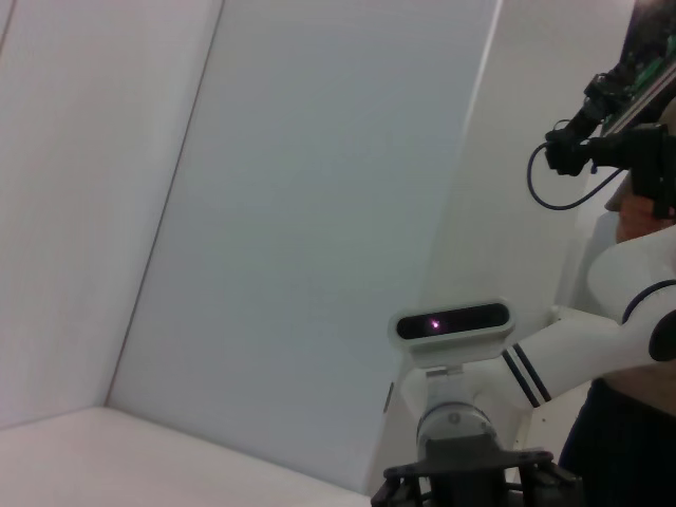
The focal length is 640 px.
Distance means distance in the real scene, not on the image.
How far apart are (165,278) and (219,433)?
220 mm

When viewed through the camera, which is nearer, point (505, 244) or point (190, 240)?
point (190, 240)

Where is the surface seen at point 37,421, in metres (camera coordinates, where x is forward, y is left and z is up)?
(0.766, 0.346, -0.195)

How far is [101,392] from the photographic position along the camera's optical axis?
0.874 meters

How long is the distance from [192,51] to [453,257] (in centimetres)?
99.8

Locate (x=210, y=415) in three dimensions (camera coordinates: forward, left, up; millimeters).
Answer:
(858, 160, -212)

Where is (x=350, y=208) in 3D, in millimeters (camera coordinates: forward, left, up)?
(849, -25, 63)

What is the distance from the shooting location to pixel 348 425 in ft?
2.728

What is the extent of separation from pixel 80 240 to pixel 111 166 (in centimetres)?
9.1

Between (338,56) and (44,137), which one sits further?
(338,56)

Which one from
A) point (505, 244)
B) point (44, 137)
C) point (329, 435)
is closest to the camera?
point (44, 137)

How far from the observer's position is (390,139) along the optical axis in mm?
850

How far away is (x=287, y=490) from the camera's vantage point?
0.779m

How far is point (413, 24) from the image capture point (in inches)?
33.82

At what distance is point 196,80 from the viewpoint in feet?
2.881

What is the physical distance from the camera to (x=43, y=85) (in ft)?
1.984

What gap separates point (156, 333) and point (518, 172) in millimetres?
1120

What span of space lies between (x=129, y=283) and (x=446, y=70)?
0.504 m

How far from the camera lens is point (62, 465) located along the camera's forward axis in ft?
2.209

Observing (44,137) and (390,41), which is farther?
(390,41)

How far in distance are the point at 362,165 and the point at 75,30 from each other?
14.91 inches

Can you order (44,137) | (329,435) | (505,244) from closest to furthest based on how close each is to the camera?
(44,137) < (329,435) < (505,244)

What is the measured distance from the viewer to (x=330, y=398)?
83.6 cm
